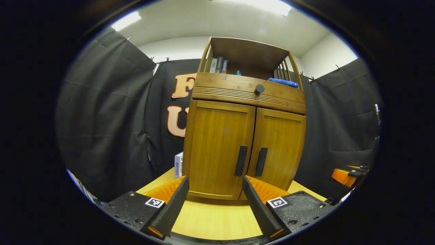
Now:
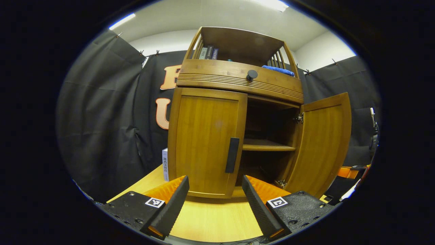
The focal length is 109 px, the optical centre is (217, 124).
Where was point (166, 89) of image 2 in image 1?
[178, 97]
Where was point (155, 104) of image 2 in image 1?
[167, 111]
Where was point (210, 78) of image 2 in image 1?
[222, 92]
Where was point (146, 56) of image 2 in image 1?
[156, 63]
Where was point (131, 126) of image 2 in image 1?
[143, 131]
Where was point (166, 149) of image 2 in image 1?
[178, 155]
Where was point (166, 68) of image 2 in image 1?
[176, 77]
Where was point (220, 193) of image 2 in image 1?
[228, 194]
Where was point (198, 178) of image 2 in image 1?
[209, 181]
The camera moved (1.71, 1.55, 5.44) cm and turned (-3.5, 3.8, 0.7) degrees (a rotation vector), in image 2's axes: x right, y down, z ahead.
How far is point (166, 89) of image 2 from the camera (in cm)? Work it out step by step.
In image 1: (178, 97)
Lens distortion: too large to triangulate
Depth ≈ 89.7 cm
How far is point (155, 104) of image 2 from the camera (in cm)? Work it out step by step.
In image 1: (167, 111)
Lens distortion: too large to triangulate
Depth ≈ 91.2 cm
